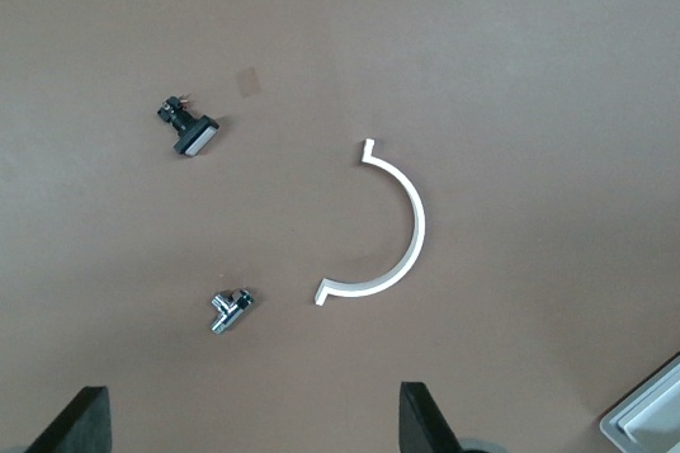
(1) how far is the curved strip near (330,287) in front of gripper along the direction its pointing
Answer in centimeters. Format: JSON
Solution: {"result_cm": 38.9}
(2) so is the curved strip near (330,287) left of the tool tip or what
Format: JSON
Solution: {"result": false}
